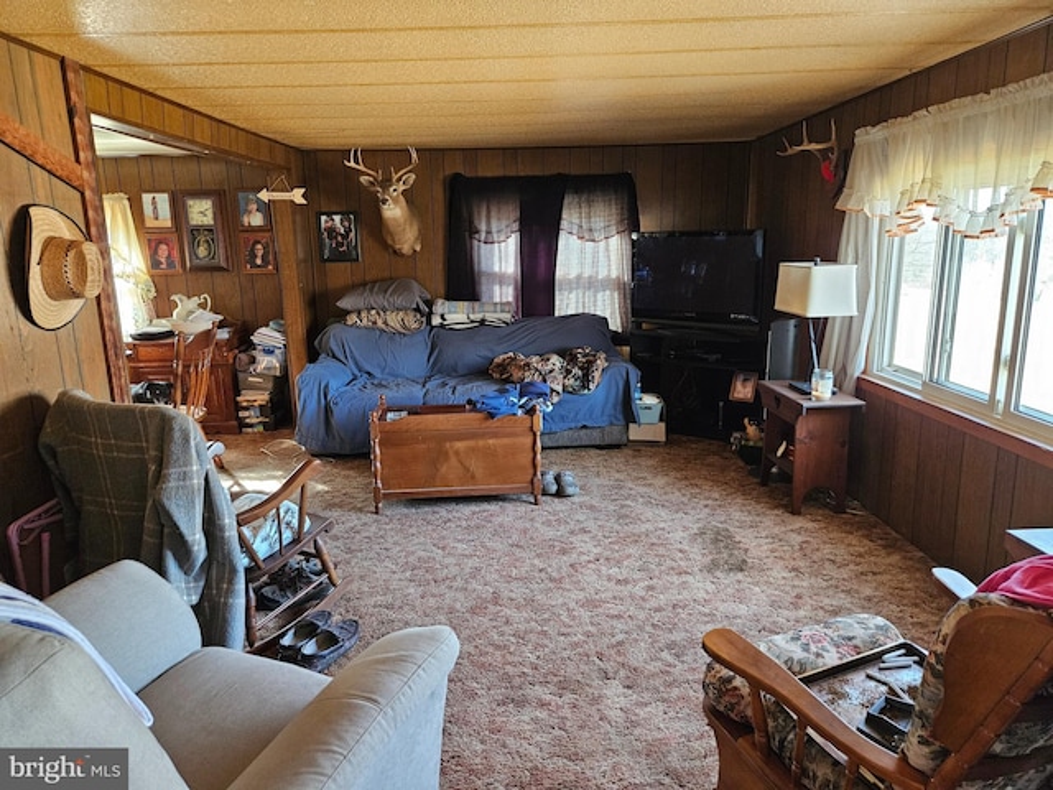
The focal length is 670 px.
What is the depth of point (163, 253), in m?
5.488
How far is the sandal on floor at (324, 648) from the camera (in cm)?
232.8
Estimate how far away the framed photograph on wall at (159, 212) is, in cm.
541.8
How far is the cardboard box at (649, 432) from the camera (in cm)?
478.9
